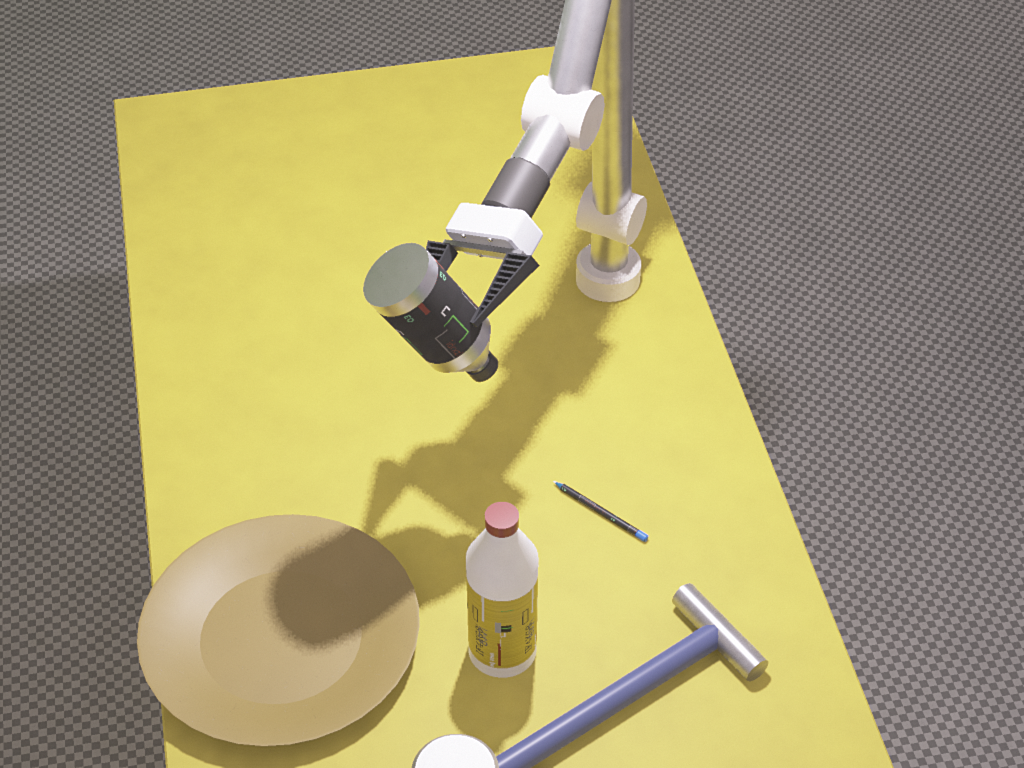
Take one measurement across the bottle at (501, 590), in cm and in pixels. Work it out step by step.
Actual size ~ 6.3 cm
Opposite edges: (467, 590), (537, 590)
Size in pixels = 537 - 467 = 70 px
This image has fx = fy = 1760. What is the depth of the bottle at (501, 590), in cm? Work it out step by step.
Distance from the camera = focal length * actual size / size in pixels = 1760 * 6.3 / 70 = 158.4 cm
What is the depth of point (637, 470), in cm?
183.3
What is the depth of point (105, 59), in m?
3.67
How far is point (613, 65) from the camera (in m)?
1.76
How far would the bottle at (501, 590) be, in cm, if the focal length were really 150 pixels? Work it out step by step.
Distance from the camera = focal length * actual size / size in pixels = 150 * 6.3 / 70 = 13.5 cm
